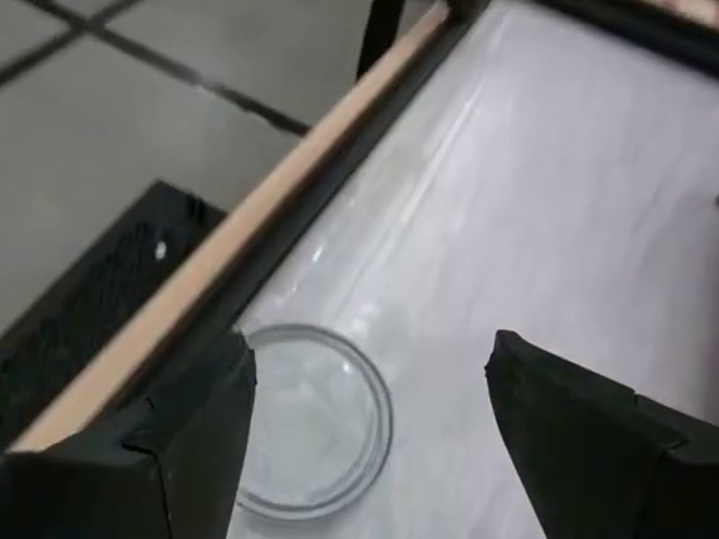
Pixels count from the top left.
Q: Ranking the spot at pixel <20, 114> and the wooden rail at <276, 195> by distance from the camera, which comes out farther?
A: the spot at pixel <20, 114>
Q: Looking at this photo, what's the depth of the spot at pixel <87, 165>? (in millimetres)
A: 1362 mm
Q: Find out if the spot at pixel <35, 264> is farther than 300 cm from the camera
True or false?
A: false
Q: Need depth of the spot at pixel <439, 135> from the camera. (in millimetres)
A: 383 mm
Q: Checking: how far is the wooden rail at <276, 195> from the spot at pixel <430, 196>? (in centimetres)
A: 11.1 cm
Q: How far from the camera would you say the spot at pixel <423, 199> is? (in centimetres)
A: 34.2 cm
